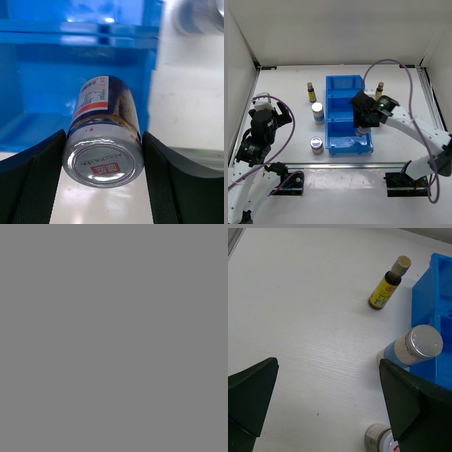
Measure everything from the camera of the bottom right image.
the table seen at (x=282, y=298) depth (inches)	17.3
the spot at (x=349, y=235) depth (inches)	21.5
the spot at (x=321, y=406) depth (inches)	14.7
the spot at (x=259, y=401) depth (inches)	4.5
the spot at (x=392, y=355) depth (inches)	13.9
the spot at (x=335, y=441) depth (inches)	14.0
